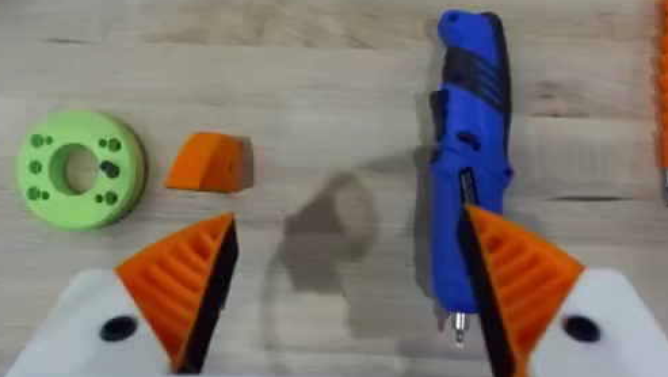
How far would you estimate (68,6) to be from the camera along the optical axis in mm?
383

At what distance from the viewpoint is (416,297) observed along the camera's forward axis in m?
0.37

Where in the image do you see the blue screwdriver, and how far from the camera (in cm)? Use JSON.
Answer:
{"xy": [468, 164], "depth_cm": 32.6}

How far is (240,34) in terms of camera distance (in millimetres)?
377

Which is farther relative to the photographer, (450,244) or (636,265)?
(636,265)

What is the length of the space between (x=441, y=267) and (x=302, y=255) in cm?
10.3

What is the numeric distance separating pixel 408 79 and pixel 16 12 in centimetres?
30.5

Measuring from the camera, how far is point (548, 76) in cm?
36.7

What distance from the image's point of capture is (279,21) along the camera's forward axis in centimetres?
37.6

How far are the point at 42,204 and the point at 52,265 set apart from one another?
5.1 centimetres

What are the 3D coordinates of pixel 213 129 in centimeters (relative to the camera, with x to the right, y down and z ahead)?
(-9.1, -4.5, 37.6)

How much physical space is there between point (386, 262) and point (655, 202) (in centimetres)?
20.0

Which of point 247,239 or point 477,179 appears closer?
point 477,179

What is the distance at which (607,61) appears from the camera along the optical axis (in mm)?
365

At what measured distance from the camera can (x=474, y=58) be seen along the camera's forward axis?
0.33m

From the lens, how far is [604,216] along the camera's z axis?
1.187ft

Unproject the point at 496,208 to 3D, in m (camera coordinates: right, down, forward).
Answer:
(0.109, 0.013, 0.331)
